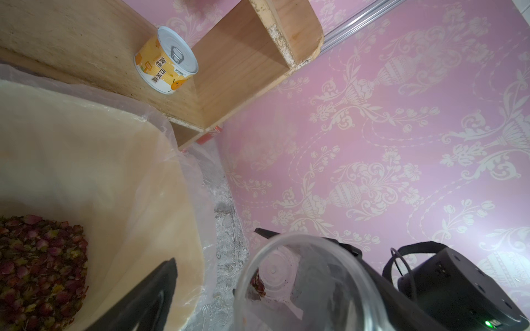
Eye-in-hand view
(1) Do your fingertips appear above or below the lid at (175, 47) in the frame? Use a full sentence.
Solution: In the frame, the fingertips are below the lid at (175, 47).
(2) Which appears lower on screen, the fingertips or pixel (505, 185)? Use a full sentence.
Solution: The fingertips are lower in the photo.
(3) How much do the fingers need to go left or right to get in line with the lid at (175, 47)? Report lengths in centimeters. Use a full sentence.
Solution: The lateral move that lines the hand up with the lid at (175, 47) is 13.9 cm left.
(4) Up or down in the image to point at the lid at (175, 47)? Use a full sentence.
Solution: In the gripper's camera frame, the direction toward the lid at (175, 47) is up.
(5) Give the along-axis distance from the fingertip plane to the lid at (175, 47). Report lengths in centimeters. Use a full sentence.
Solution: Along the gripper's pointing direction, the lid at (175, 47) lies ahead of the fingertips by 28.1 cm.
